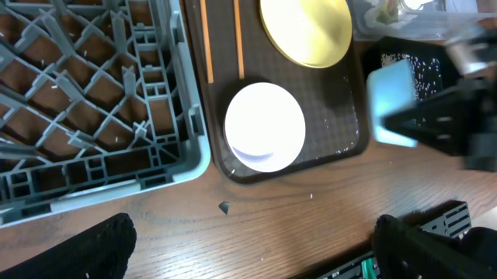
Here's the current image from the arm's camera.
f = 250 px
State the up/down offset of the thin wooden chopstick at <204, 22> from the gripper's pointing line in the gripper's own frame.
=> 6.5 cm up
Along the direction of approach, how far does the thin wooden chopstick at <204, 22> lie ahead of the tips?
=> around 32.4 cm
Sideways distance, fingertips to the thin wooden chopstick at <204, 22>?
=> 6.5 cm left
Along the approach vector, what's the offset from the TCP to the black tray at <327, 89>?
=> around 36.7 cm
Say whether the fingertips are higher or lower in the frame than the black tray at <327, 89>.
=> lower
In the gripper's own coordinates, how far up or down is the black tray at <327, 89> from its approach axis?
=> 4.4 cm down
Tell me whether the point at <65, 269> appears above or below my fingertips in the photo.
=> below
